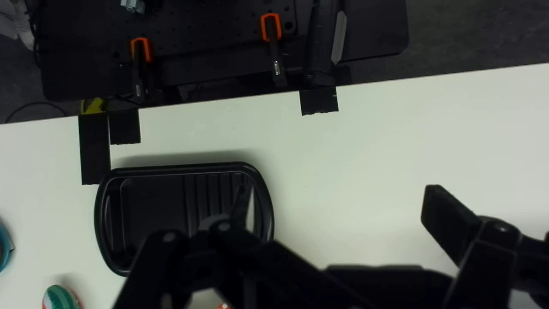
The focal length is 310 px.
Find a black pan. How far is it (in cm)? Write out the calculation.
Position in the image: (184, 169)
Endpoints: (95, 229), (267, 186)
Size in the image = sqrt((267 - 95)**2 + (229 - 186)**2) = 177 px
Physical size ~ 25.8 cm
Distance = focal length * physical size / size in the image = 310 * 25.8 / 177 = 45.2 cm
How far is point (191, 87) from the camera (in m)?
0.528
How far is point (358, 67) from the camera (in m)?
1.316
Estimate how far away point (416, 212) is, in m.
0.430
